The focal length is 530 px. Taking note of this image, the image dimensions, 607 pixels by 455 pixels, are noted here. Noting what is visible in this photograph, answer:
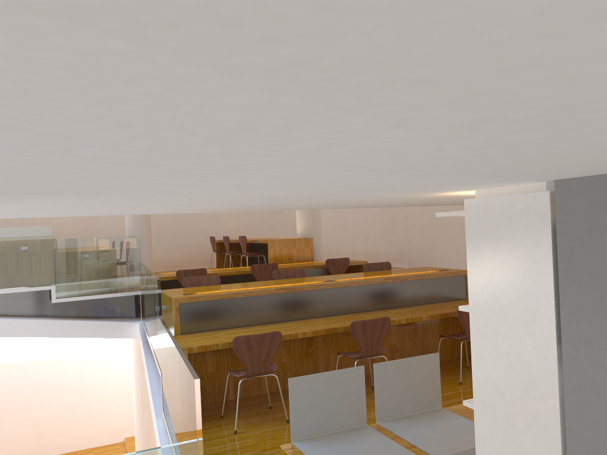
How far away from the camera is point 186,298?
443 cm

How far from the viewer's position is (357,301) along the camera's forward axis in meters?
5.13

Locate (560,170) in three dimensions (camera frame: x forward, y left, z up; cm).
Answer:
(117, -57, 13)

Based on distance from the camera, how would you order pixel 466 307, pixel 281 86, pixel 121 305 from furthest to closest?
pixel 121 305
pixel 466 307
pixel 281 86

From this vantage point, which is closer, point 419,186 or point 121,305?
point 419,186

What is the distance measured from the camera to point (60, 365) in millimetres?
10185

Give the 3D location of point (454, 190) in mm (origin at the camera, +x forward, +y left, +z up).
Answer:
(1715, -494, 121)

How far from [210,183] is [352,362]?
4233 millimetres

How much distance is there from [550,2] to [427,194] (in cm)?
163

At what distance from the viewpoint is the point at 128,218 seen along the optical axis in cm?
903

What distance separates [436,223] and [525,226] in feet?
22.9

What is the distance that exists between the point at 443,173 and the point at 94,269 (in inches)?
264

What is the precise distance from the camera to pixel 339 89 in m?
0.39

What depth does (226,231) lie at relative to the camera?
11.6 m

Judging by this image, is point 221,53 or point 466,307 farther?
point 466,307

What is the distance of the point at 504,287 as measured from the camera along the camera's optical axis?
1632mm

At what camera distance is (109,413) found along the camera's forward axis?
1054 centimetres

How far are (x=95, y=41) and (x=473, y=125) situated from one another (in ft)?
1.36

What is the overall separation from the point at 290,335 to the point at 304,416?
58.7 inches

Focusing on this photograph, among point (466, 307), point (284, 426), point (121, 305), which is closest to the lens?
point (466, 307)

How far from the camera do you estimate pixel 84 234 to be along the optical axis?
1041cm

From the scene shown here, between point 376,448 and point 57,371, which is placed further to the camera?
point 57,371

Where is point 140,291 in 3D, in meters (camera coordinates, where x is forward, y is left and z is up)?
(7.30, 2.27, -0.88)
